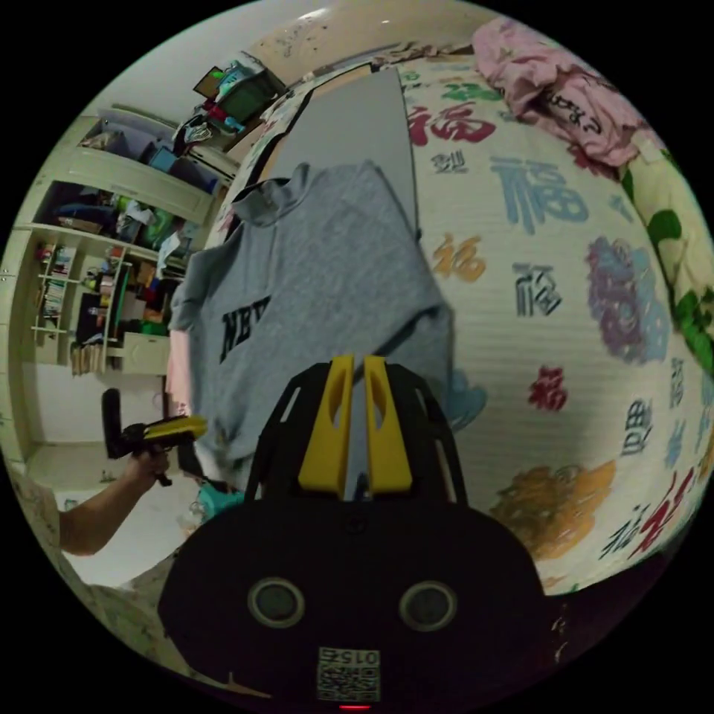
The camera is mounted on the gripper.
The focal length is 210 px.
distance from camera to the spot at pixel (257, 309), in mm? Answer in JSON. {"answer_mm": 370}
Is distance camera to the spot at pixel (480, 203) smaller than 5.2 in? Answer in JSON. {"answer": false}
